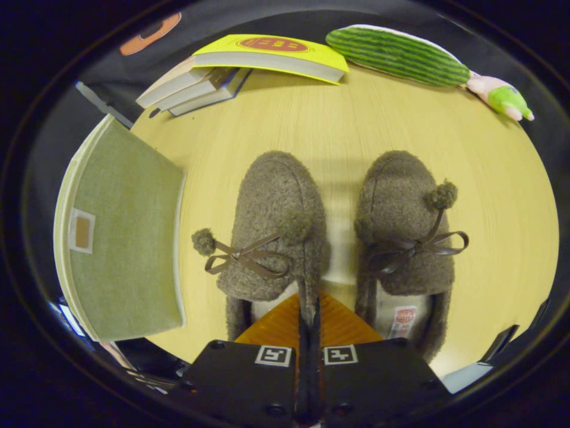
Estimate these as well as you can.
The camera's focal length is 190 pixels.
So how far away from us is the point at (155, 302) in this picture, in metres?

0.171 m from the camera.

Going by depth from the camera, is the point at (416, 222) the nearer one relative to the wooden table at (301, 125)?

yes

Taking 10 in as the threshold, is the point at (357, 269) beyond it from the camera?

no

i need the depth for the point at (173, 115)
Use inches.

Somewhere near 14.3 in.

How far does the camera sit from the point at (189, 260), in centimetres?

It's roughly 23.3 cm from the lens.

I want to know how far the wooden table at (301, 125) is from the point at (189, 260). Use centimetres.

~26.6 cm

